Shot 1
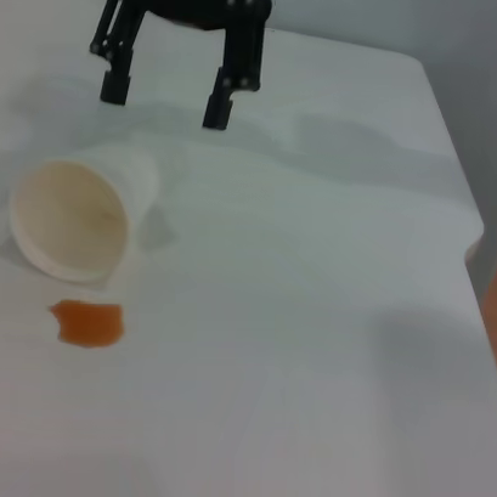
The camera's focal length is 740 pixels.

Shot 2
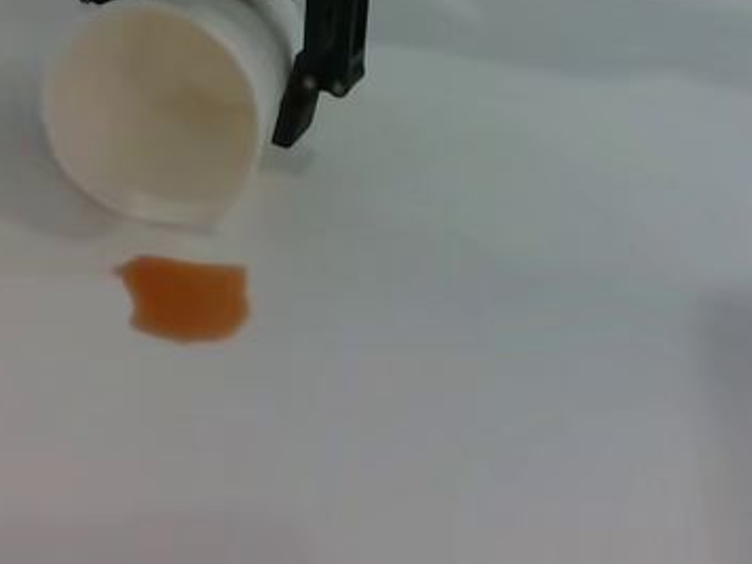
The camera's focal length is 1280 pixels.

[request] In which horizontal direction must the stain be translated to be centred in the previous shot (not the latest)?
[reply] Right.
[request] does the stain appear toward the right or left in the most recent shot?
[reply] Left.
